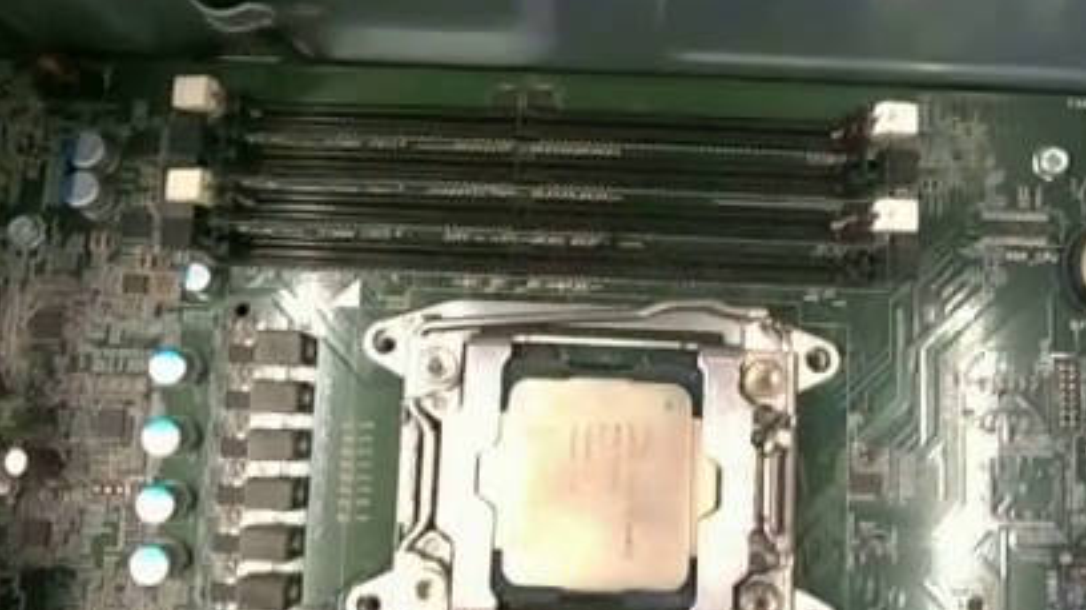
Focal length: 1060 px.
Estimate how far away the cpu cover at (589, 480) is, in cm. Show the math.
Actual size ≈ 8.3 cm
Endpoints: (398, 475), (795, 487)
Size in the image = sqrt((795 - 398)^2 + (487 - 475)^2) = 397 px
Distance = focal length * actual size / size in the image = 1060 * 8.3 / 397 = 22.2 cm
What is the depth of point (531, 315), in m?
0.227
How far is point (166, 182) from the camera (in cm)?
23.5
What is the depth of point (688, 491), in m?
0.219
